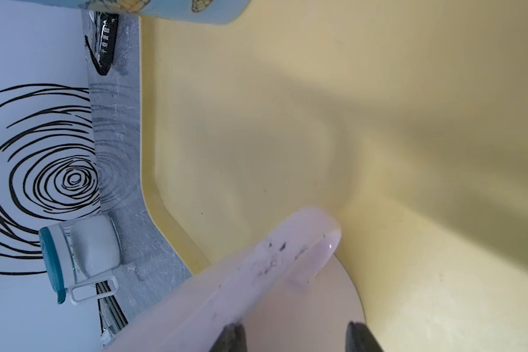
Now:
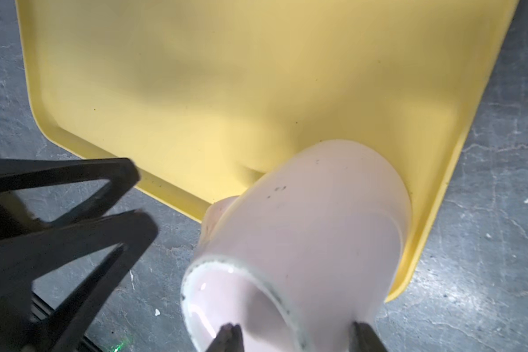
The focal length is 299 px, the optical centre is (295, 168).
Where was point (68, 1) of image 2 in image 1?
[191, 97]
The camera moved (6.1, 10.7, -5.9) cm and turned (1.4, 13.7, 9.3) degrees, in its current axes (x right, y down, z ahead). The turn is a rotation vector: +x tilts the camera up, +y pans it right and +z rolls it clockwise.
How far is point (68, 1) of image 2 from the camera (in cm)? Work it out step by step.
Same point in image 1: (191, 97)
Lens distortion: small, but non-square pixels can throw off triangulation
Estimated depth ≈ 25.3 cm
